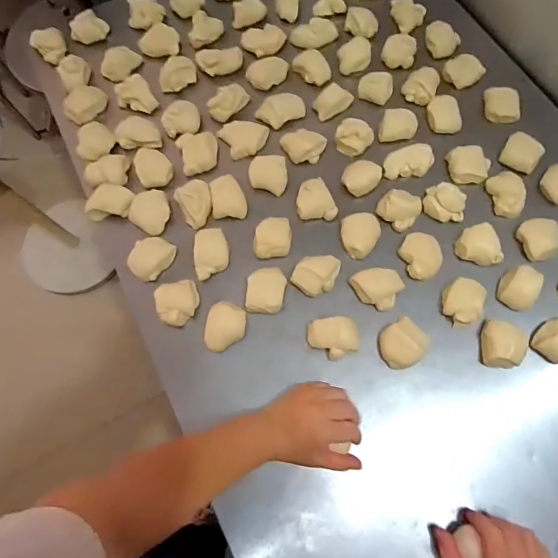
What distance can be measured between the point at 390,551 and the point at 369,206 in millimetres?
475

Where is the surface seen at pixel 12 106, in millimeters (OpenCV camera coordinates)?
(-1077, -703, 1713)

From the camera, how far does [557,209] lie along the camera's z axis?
633mm

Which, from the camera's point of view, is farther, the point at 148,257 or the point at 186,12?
the point at 186,12

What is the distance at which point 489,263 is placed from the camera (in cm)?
58.9

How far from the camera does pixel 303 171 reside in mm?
677

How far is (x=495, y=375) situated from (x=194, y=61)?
72.3cm

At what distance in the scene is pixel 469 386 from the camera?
54.7 cm

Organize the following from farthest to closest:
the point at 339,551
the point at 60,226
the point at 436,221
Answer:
1. the point at 60,226
2. the point at 436,221
3. the point at 339,551

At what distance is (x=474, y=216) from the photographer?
2.121 ft

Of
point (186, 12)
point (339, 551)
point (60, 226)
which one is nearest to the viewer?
point (339, 551)

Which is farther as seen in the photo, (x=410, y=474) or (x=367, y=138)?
(x=367, y=138)

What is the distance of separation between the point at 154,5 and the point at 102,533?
0.856 metres

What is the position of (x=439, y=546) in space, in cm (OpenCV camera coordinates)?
(19.4, 32.0, 49.6)

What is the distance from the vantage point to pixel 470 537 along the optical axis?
0.473 meters

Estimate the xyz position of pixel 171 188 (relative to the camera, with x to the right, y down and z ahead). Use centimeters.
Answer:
(-17.4, -14.8, 67.6)

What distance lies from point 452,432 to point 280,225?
37.1 centimetres

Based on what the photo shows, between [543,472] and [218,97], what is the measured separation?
74.1 cm

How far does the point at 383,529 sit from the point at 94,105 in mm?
778

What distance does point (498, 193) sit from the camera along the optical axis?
0.629 meters

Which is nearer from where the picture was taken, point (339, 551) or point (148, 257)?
point (339, 551)

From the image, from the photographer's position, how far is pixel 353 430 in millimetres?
511

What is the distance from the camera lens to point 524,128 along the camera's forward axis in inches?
28.74
